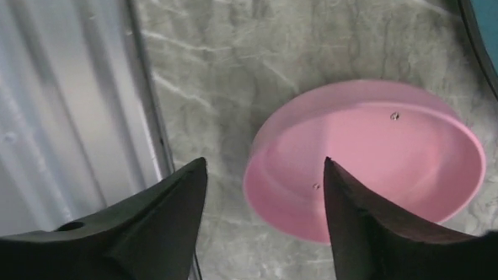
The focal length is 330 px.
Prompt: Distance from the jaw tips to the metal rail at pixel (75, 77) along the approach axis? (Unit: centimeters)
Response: 4.0cm

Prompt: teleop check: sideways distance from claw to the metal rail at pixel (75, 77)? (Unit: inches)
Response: Left 3.7in

